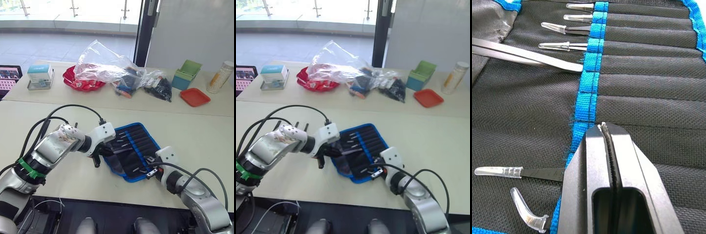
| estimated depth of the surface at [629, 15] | 164 millimetres. |
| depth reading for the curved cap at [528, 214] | 82 millimetres. |
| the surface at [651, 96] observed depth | 115 millimetres. |
